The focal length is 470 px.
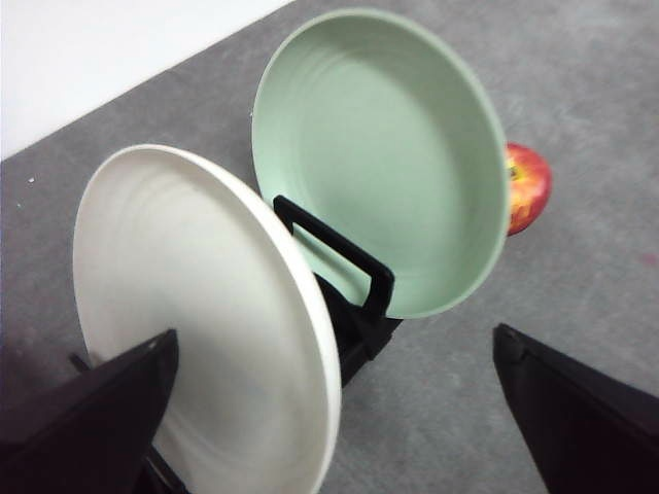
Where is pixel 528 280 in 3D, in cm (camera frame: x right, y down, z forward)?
(15.3, 2.6, 37.6)

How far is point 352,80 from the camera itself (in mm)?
308

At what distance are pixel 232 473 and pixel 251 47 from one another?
497 millimetres

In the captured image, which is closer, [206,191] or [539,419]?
[539,419]

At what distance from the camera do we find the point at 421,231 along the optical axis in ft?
1.02

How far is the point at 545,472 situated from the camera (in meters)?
0.11

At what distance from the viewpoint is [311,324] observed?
191mm

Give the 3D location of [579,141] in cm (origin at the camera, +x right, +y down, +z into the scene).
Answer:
(24.1, -10.6, 46.8)

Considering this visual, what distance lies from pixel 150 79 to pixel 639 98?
546 millimetres

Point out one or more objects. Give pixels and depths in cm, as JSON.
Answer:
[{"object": "rack divider", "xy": [335, 239], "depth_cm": 31.7}]

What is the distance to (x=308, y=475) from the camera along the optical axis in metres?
0.21

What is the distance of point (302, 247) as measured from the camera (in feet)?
1.25

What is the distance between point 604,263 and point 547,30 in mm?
354

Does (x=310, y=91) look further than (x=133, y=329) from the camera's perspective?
Yes

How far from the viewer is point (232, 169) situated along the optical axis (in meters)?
0.46

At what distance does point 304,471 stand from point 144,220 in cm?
16.4

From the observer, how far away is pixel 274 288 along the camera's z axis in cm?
22.6

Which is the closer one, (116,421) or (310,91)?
(116,421)
